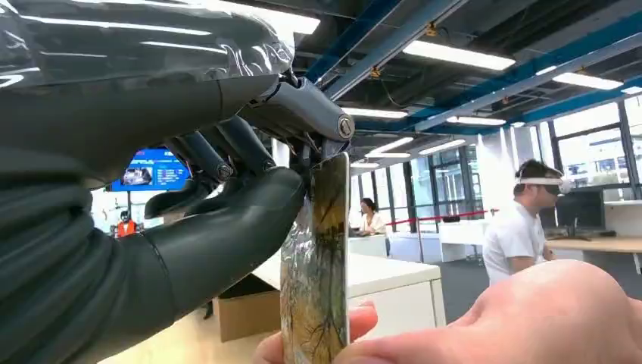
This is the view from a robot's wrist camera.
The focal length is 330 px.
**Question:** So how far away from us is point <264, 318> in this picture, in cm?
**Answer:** 87.9 cm

